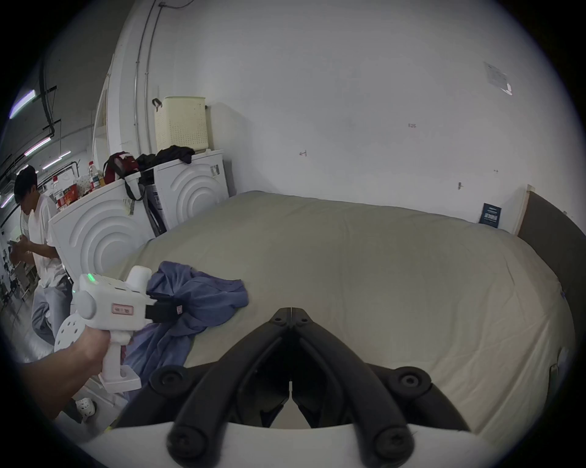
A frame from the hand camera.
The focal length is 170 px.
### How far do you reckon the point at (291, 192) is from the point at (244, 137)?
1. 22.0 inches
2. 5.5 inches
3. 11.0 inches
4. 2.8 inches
1

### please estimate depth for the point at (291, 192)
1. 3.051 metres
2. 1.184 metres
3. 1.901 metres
2

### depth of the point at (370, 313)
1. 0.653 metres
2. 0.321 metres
2

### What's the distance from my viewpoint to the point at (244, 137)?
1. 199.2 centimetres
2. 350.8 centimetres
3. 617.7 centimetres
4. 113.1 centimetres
4

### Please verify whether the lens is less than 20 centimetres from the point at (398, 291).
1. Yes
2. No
2

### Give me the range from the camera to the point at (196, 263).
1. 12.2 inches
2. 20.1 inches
2

